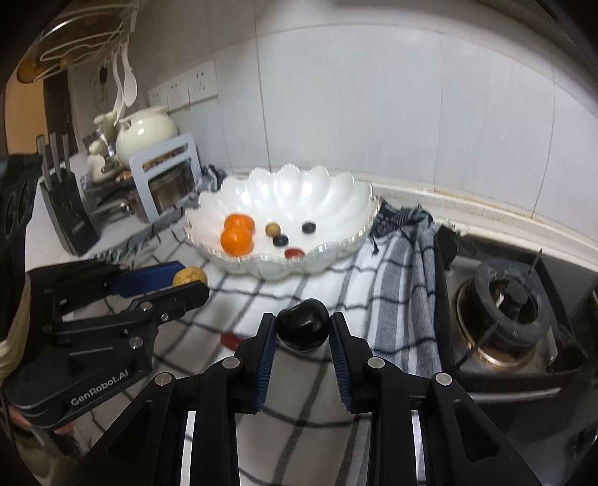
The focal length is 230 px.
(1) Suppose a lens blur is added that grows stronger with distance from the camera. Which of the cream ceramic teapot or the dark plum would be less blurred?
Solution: The dark plum
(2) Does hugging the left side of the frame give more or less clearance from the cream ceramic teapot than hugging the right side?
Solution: Less
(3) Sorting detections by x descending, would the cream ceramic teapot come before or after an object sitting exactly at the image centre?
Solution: After
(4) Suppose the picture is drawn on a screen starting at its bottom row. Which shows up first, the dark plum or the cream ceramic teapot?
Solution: The dark plum
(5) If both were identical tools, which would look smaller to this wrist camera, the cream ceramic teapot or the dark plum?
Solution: The cream ceramic teapot
